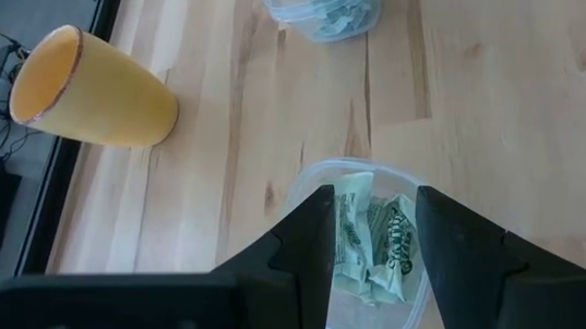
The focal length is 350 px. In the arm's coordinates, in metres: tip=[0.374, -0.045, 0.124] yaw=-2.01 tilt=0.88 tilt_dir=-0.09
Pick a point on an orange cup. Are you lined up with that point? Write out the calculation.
Orange cup: pixel (91, 98)
Where the gripper would land if lowered straight down: (440, 252)
Offset right in the picture ≈ -0.234 m
Offset up in the picture ≈ 0.115 m
Picture right, in the arm's axes = (cos(yaw), sin(yaw)) = (cos(-2.01), sin(-2.01)) = (-0.425, -0.905)
Picture up, in the arm's axes = (-sin(yaw), cos(yaw)) = (0.905, -0.425)
Move = offset right × picture right + offset up × picture up = -0.234 × (-0.425, -0.905) + 0.115 × (0.905, -0.425) = (0.204, 0.163) m
Goal = tip + move = (0.374, -0.045) + (0.204, 0.163) = (0.578, 0.118) m
Distance to move = √(0.204² + 0.163²) = 0.261 m
Lined up (within 0.02 m)? 0.261 ≥ 0.02, so no
